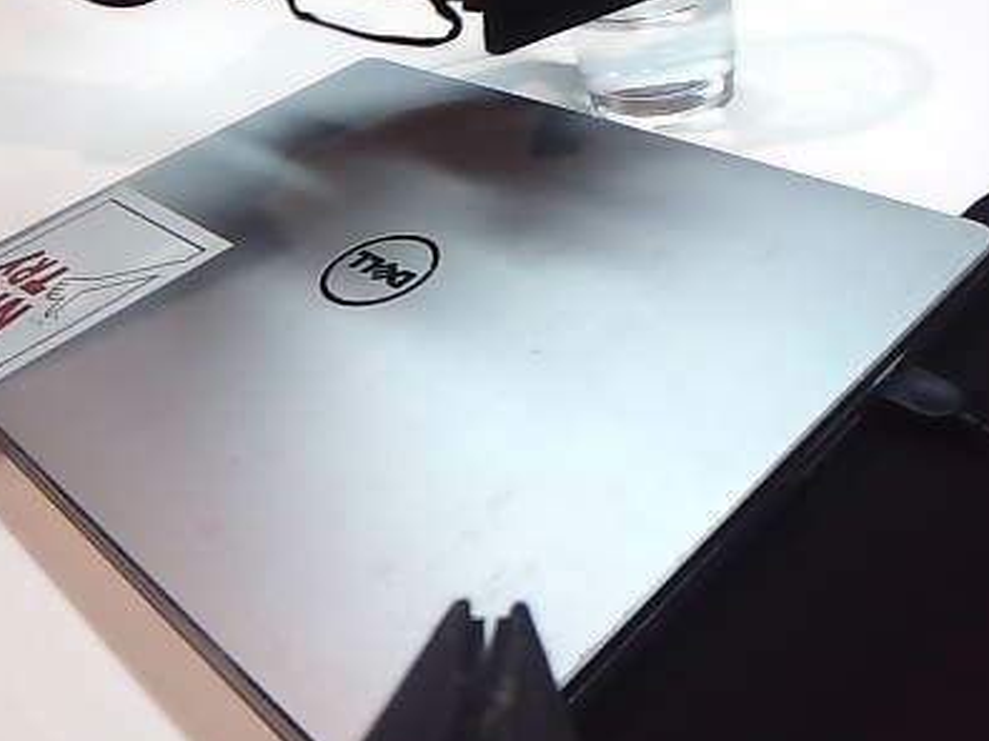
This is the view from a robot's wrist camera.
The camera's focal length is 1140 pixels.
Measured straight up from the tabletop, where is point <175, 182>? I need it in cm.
2.1 cm
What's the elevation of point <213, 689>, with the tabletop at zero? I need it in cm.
0.0 cm
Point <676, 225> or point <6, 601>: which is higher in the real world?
Point <676, 225>
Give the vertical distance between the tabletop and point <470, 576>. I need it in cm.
2.3 cm
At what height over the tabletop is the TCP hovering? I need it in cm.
14.3 cm
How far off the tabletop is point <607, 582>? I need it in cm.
2.3 cm
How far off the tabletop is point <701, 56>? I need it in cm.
2.8 cm
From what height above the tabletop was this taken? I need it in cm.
22.2 cm
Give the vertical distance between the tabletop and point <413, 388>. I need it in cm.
2.2 cm
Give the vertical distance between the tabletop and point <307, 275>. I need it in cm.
2.2 cm
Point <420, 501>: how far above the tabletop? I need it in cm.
2.2 cm
